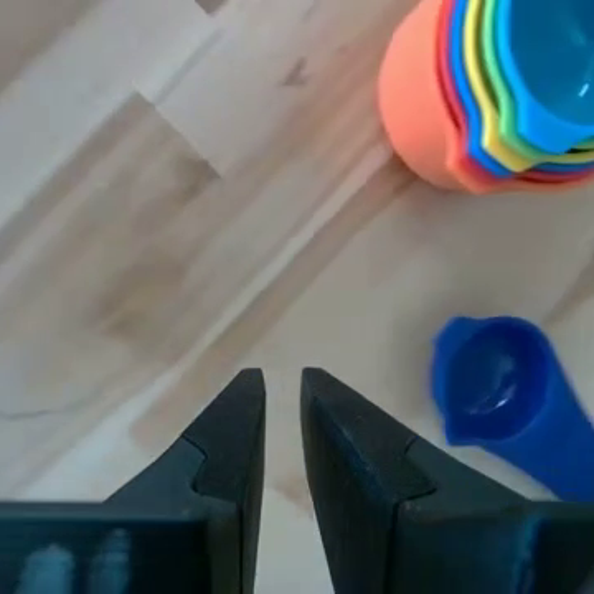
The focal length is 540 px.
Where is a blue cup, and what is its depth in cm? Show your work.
Pixel: (504, 396)
Endpoints: (467, 445), (570, 387)
Span in the image = sqrt((570 - 467)^2 + (445 - 387)^2) = 118 px
True span: about 5.1 cm
Depth = focal length * true span / span in the image = 540 * 5.1 / 118 = 23.3 cm
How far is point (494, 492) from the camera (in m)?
0.061
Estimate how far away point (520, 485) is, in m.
0.247
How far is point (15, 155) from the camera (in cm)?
19.5
